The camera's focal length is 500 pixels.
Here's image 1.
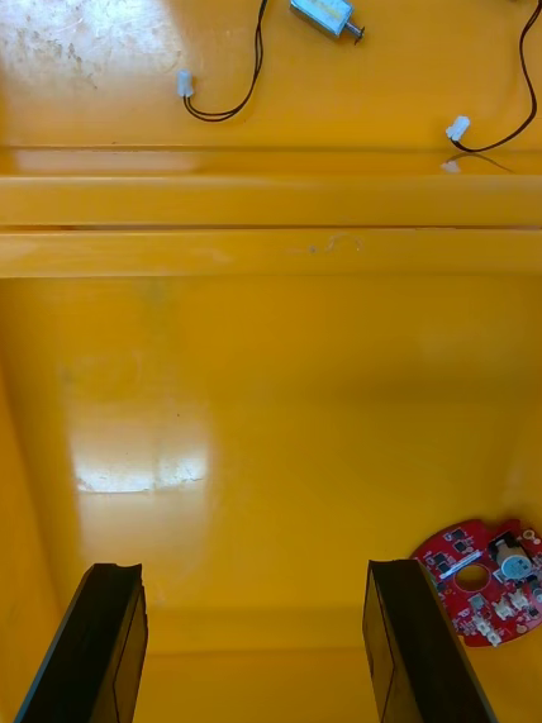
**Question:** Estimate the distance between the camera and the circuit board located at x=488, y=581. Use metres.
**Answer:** The range from the camera to the circuit board located at x=488, y=581 is 0.298 m.

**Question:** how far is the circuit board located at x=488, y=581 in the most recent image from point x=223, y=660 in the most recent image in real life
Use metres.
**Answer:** Straight-line distance, point x=223, y=660 in the most recent image to the circuit board located at x=488, y=581 in the most recent image: 0.173 m.

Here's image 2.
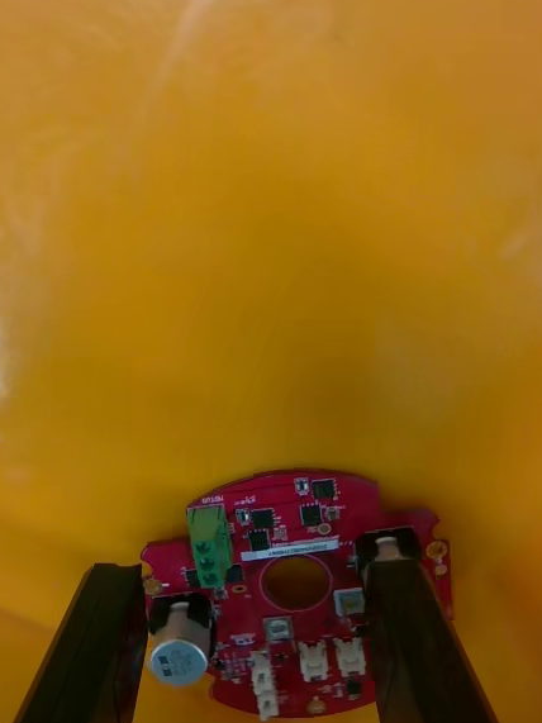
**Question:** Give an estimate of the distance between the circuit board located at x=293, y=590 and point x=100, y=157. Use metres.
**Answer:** A straight line from the circuit board located at x=293, y=590 to point x=100, y=157 would be 0.129 m long.

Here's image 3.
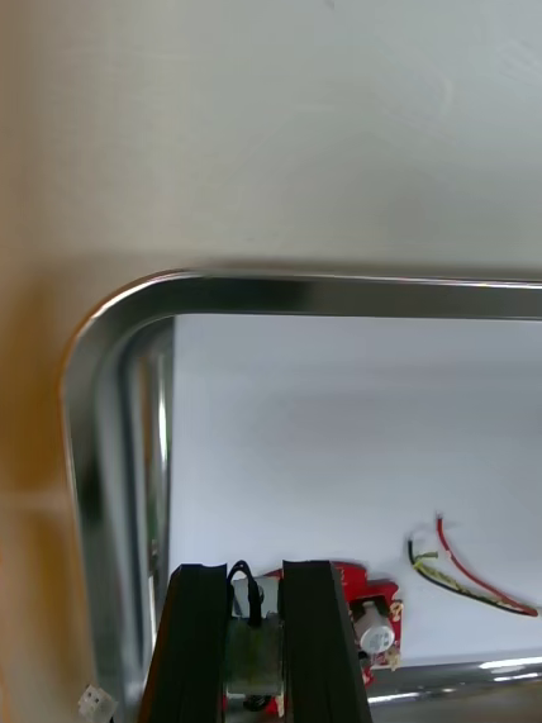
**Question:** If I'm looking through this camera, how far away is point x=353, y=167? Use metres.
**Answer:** The distance between the lens and point x=353, y=167 is 0.153 m.

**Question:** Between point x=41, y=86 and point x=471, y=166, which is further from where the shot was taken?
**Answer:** Of point x=471, y=166 and point x=41, y=86, the camera is farther from point x=471, y=166.

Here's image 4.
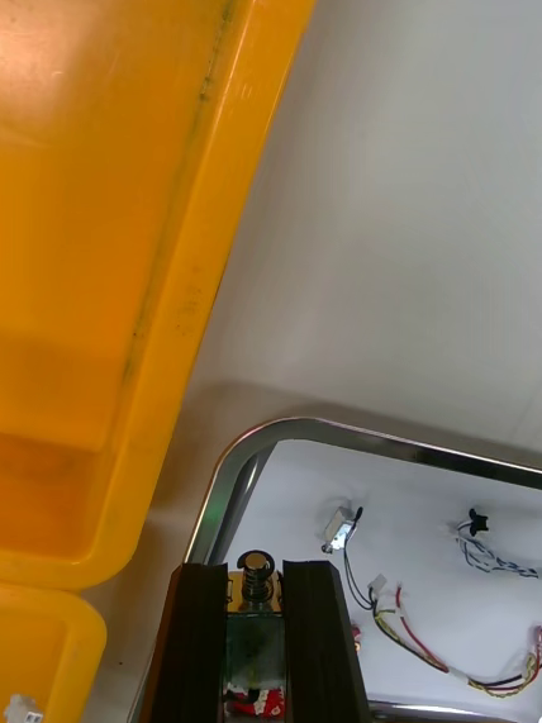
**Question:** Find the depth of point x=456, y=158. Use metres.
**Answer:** The distance from the camera to point x=456, y=158 is 0.218 m.

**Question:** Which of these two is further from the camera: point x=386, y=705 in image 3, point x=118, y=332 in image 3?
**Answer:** Given point x=386, y=705 in image 3 and point x=118, y=332 in image 3, the farther one from the lens is point x=386, y=705 in image 3.

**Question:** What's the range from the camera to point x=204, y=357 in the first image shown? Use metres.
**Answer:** Point x=204, y=357 in the first image shown lies at roughly 0.237 m from the camera.

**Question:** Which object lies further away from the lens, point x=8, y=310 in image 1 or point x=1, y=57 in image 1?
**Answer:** Out of point x=8, y=310 in image 1 and point x=1, y=57 in image 1, the one further from the camera is point x=8, y=310 in image 1.

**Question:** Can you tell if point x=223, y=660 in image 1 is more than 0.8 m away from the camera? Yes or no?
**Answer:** No

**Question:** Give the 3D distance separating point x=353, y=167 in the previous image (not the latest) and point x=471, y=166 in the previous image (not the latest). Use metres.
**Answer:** The distance from point x=353, y=167 in the previous image (not the latest) to point x=471, y=166 in the previous image (not the latest) is 0.039 m.

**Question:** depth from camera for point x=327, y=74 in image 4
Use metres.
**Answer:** The estimated depth of point x=327, y=74 in image 4 from the camera is 0.197 m.

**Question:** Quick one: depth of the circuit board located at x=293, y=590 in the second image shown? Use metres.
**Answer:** The depth of the circuit board located at x=293, y=590 in the second image shown is 0.152 m.

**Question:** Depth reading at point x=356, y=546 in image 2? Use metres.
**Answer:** The range from the camera to point x=356, y=546 in image 2 is 0.142 m.

